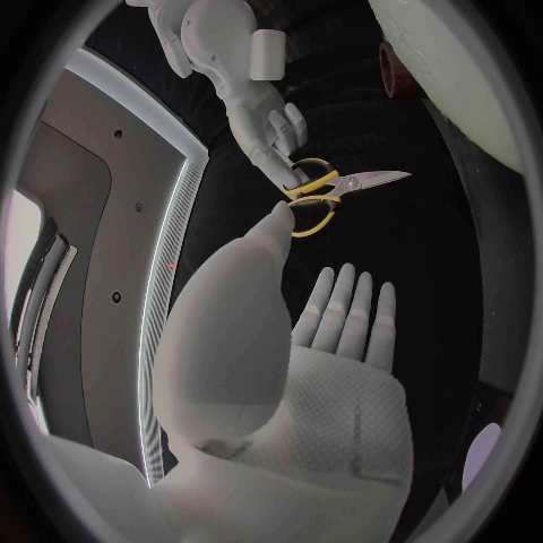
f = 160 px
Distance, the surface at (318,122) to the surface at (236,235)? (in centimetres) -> Close to 71.2 cm.
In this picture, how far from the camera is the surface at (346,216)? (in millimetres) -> I'd say 517 mm.
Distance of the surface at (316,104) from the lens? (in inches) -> Depth: 28.7 in.
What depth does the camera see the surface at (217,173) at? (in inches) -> The depth is 48.1 in.
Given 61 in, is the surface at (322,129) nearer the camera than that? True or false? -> True.
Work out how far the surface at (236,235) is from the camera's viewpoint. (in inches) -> 34.6 in or so.
